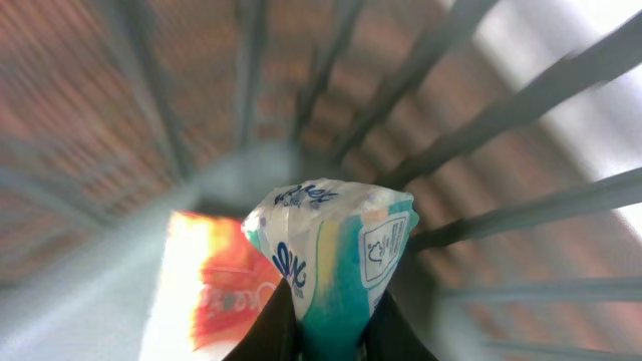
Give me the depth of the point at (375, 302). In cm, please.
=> 7.3
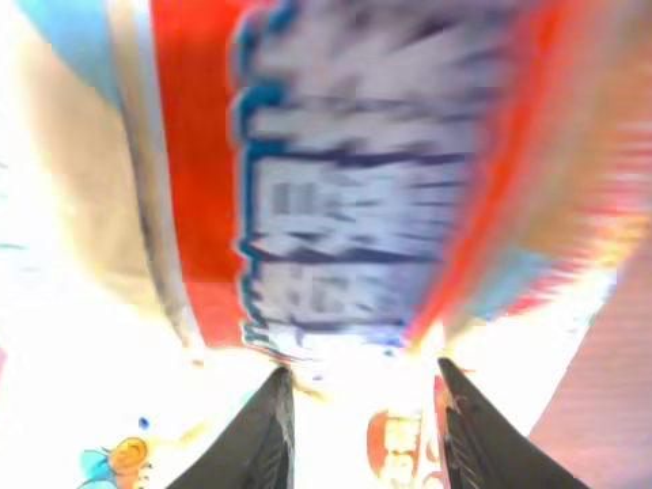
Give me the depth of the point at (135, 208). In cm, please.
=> 10.4
